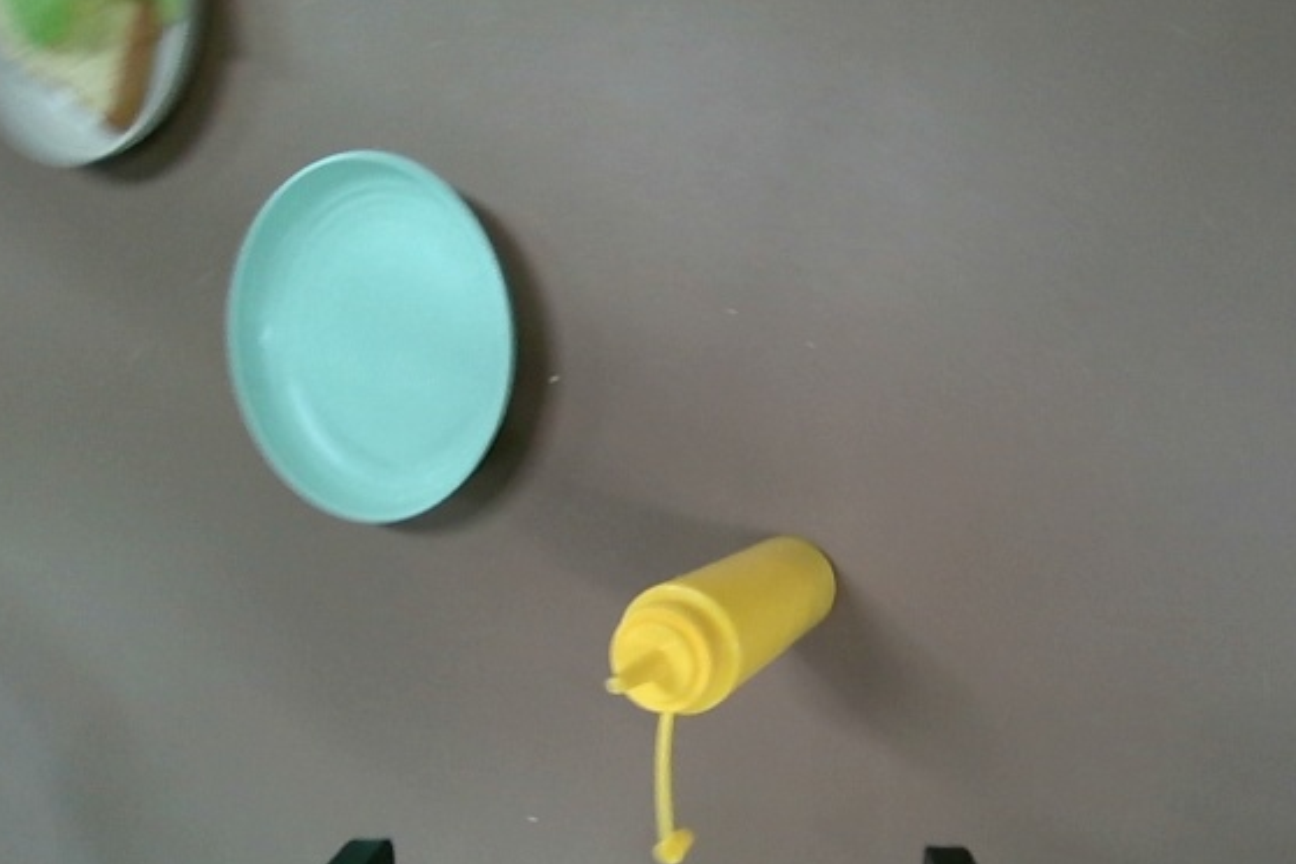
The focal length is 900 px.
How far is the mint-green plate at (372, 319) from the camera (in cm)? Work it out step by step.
Actual span ≈ 19.8 cm
Edge pixels: (370, 152), (370, 521)
Span in pixels = 521 - 152 = 369 px
Depth = focal length · actual span / span in pixels = 900 · 19.8 / 369 = 48.3 cm
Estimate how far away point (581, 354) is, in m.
0.47
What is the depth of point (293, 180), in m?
0.49
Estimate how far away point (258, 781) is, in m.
0.61
